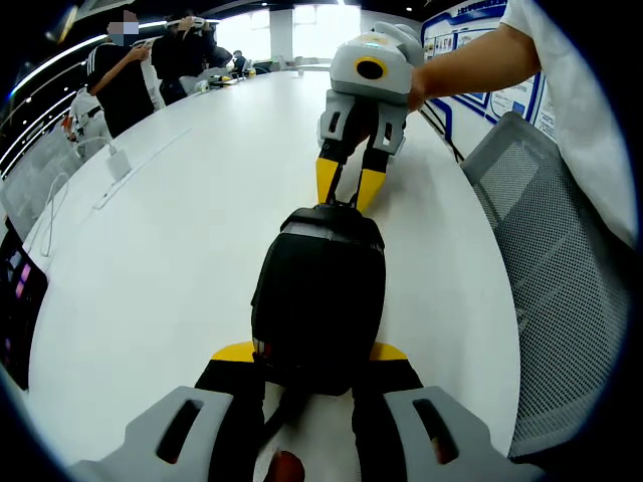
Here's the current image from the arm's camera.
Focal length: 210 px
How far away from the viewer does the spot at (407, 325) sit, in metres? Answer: 0.133 meters
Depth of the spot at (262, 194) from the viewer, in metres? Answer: 0.221 meters
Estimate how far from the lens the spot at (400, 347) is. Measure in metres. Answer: 0.123 meters
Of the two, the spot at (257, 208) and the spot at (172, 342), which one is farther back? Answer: the spot at (257, 208)
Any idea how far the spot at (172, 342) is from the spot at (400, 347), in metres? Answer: 0.163 meters
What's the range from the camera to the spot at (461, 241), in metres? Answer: 0.185 meters
